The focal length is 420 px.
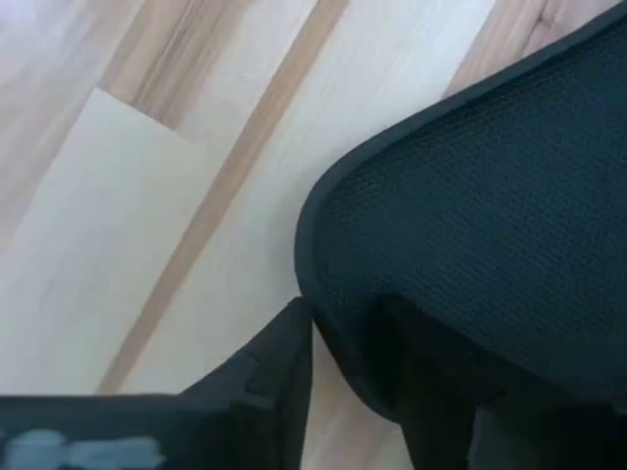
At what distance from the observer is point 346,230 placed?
9.6 centimetres

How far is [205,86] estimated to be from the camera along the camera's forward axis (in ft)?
0.31

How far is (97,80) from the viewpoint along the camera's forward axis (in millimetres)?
94

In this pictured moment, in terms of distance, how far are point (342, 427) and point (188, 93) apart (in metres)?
0.08

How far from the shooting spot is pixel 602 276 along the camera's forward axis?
99mm

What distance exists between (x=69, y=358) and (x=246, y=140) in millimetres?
64

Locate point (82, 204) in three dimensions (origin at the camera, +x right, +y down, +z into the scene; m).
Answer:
(-0.052, -0.007, 0.095)

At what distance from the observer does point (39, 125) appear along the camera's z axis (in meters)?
0.09

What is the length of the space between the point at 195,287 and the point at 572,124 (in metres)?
0.09

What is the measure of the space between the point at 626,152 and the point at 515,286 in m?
0.04

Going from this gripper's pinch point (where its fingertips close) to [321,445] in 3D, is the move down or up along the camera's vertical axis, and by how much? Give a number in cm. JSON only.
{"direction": "down", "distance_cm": 3.1}

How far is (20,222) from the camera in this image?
0.09 metres

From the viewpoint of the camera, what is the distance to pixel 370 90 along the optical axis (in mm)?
97

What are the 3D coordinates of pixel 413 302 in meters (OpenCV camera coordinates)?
(0.024, 0.016, 0.102)

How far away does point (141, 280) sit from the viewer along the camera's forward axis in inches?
3.77

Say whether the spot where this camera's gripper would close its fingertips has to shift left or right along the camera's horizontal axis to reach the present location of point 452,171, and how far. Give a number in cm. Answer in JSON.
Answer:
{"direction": "right", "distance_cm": 2.2}

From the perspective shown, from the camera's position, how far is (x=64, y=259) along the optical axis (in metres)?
0.10

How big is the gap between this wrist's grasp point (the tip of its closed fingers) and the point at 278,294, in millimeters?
22

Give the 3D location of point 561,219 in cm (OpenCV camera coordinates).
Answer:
(5.7, -0.3, 9.8)

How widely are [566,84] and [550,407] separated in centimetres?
7.9

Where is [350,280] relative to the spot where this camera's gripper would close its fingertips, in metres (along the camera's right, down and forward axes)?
(-0.001, -0.009, -0.013)
